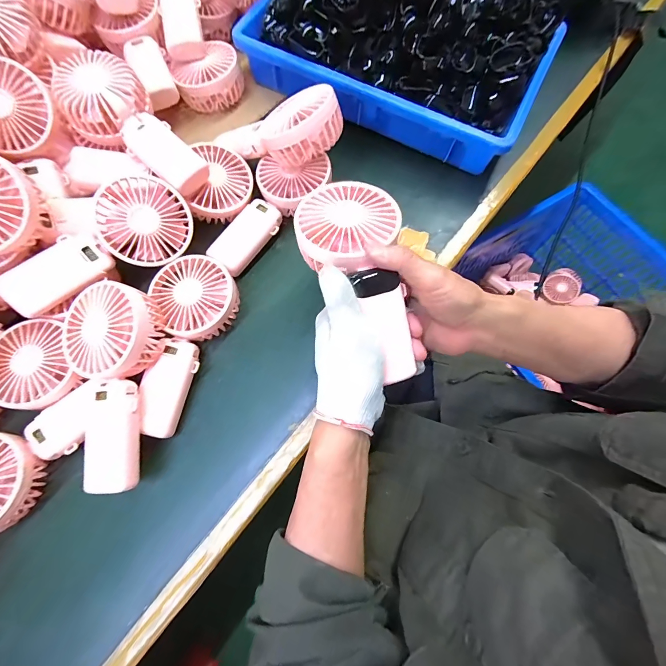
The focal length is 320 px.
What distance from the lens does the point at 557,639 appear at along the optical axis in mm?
149

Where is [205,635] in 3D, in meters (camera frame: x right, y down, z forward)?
(-0.338, 0.803, 0.861)

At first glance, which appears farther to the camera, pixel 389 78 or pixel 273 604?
pixel 389 78

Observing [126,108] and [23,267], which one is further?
[126,108]

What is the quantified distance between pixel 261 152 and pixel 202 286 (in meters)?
0.178

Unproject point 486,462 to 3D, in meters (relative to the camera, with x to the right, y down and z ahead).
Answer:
(0.142, 0.120, 0.300)

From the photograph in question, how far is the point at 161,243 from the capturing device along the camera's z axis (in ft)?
1.100

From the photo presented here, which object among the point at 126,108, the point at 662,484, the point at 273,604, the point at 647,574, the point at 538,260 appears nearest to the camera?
the point at 647,574

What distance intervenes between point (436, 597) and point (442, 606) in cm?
1.1

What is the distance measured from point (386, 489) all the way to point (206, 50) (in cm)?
57.8

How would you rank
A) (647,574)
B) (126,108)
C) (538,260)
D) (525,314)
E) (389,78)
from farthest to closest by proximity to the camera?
(538,260) > (389,78) > (126,108) > (525,314) > (647,574)

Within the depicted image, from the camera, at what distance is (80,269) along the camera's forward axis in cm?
31.7

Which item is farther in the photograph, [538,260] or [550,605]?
[538,260]

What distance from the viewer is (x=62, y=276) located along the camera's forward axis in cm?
31.3

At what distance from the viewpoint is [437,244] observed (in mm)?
391

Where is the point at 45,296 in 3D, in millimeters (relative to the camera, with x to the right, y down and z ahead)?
(-275, -35, 311)

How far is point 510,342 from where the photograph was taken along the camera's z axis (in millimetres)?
270

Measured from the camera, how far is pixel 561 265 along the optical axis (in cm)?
97.3

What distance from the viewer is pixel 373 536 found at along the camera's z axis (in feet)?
1.105

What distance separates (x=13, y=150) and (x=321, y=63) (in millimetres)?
347

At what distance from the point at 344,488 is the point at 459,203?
387 millimetres

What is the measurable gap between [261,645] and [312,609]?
0.039 meters

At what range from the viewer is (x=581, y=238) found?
2.912ft
